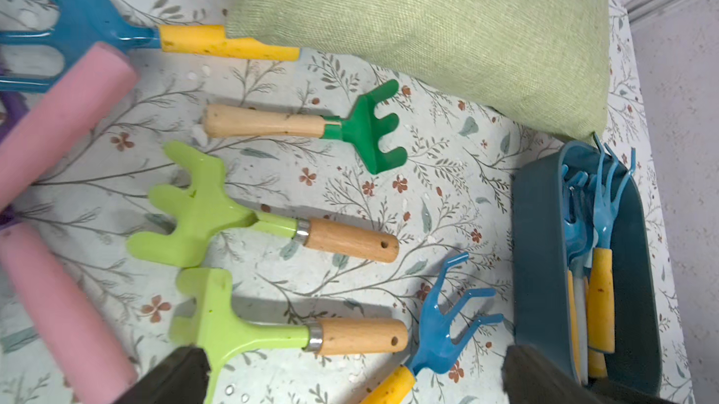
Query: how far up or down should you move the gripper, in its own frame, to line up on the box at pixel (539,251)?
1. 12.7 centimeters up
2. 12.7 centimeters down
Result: 2.
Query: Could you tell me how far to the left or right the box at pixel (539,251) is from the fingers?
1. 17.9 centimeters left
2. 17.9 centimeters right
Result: 2.
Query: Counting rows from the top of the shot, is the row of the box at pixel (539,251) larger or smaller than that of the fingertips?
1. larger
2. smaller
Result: 2.
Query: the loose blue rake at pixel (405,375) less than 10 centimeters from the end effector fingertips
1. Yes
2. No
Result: 2.
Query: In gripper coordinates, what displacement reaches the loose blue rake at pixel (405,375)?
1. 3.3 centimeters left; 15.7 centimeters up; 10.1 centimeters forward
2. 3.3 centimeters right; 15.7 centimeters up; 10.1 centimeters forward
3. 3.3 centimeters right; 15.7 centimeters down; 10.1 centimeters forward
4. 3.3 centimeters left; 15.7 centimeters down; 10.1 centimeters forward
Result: 3.
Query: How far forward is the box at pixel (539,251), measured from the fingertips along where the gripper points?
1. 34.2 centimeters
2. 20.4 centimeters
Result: 2.
